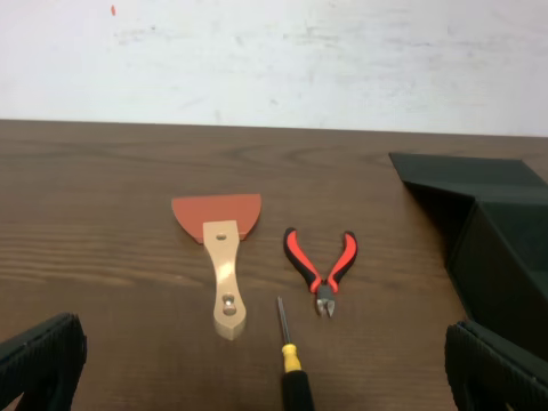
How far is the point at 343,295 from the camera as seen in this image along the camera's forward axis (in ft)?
1.07

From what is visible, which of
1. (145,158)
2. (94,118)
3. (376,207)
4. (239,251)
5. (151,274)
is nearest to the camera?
(151,274)

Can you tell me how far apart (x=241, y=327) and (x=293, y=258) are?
89 mm

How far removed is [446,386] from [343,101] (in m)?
0.44

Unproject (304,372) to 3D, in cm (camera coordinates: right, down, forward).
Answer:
(2.0, 11.2, 24.8)

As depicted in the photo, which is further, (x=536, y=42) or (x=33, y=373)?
(x=536, y=42)

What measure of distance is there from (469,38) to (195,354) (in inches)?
22.09

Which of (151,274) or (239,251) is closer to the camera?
(151,274)

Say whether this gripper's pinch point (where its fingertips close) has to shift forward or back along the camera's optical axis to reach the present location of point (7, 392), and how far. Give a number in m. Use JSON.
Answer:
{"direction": "back", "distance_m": 0.028}

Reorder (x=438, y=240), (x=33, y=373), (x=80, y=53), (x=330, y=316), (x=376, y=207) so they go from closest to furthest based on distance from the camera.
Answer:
(x=33, y=373) < (x=330, y=316) < (x=438, y=240) < (x=376, y=207) < (x=80, y=53)

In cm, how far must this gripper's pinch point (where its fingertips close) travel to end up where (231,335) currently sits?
19.8

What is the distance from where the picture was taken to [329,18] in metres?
0.52

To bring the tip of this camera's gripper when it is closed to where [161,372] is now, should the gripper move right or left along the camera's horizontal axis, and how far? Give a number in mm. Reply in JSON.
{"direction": "left", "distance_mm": 77}

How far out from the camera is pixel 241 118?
1.991 feet

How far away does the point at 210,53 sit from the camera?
549 mm

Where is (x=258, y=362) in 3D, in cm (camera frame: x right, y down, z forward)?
(-1.1, 11.4, 26.9)

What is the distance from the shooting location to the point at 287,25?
0.53 m

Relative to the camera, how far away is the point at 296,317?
304mm

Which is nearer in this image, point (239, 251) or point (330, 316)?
point (330, 316)

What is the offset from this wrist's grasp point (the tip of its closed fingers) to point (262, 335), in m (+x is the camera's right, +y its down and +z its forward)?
(-0.007, 0.067, 0.193)

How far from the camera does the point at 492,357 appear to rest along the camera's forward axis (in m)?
0.08

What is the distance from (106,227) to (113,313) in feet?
0.39

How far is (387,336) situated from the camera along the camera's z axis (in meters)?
0.29

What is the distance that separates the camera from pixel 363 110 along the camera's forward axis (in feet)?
1.97

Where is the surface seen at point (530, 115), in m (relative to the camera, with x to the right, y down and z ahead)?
(0.419, -0.147, 0.609)

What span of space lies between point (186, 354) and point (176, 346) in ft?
0.04

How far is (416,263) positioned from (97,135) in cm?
48.8
